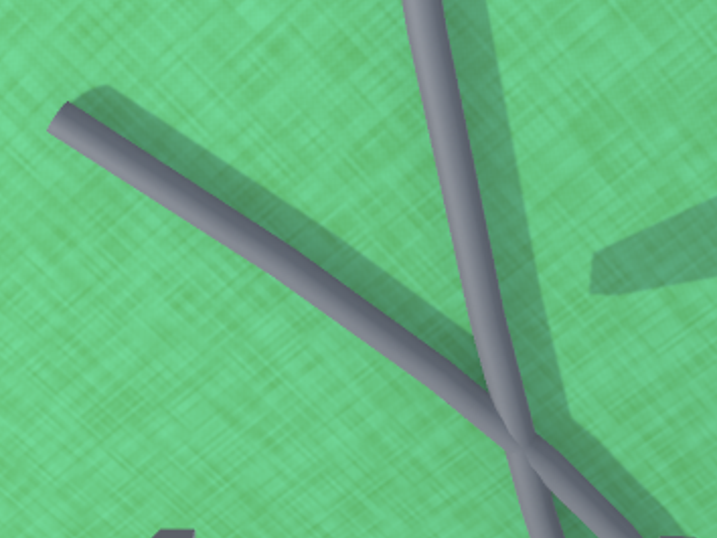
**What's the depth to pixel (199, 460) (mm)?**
201 millimetres.

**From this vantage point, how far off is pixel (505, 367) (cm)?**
18.3 centimetres.

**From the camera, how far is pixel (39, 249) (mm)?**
183 millimetres.

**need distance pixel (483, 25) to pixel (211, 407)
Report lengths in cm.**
8.9 centimetres.

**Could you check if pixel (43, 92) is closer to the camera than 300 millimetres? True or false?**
True.

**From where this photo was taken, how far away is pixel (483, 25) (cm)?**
16.3 centimetres.

